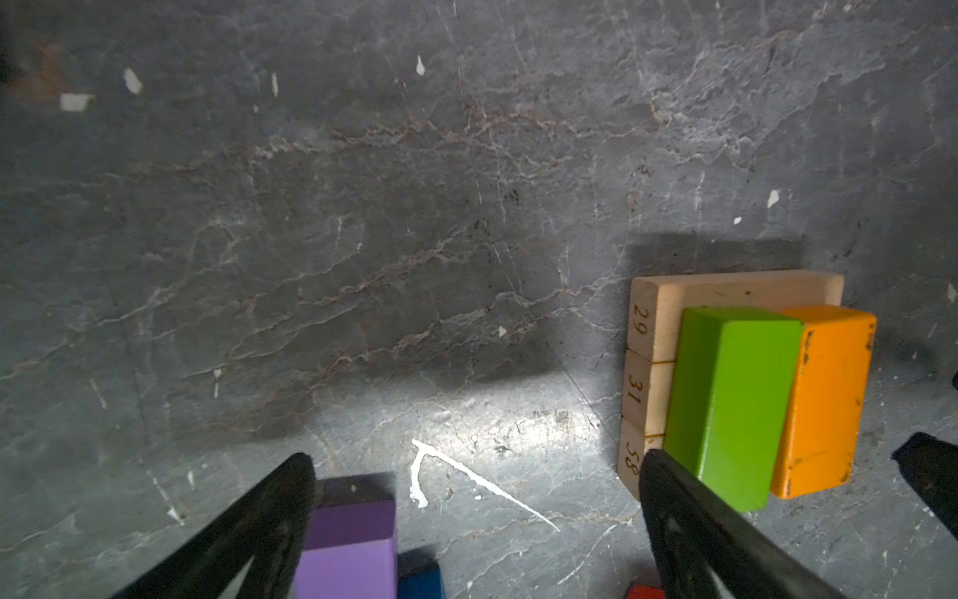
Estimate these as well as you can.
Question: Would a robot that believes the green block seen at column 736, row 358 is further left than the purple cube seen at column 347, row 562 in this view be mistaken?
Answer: yes

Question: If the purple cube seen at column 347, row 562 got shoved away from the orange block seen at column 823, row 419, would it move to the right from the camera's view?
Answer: no

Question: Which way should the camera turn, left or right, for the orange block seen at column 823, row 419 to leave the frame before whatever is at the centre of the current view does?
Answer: left

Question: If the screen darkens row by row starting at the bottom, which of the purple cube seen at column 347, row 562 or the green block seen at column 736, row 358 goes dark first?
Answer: the purple cube

